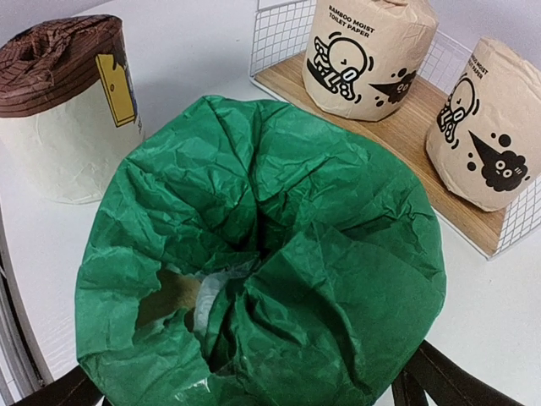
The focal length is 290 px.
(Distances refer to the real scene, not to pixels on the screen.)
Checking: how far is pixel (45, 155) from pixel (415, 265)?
around 8.1 in

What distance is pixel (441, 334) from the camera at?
around 6.7 in

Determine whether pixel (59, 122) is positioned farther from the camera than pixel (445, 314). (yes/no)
no

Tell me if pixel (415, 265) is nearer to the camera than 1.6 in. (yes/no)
no

